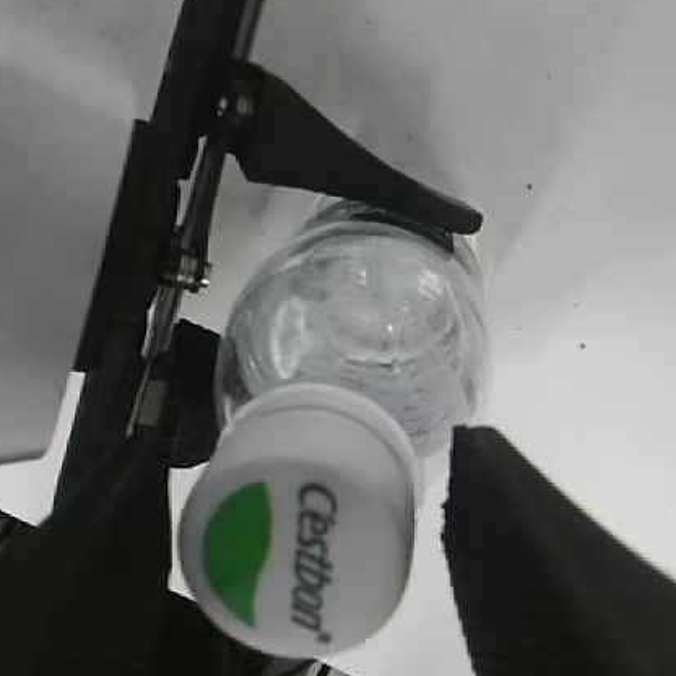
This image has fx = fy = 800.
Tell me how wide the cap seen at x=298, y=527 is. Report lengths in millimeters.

~29 millimeters

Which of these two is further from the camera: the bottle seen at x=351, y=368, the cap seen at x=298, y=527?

the bottle

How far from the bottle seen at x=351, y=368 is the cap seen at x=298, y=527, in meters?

~0.060 meters

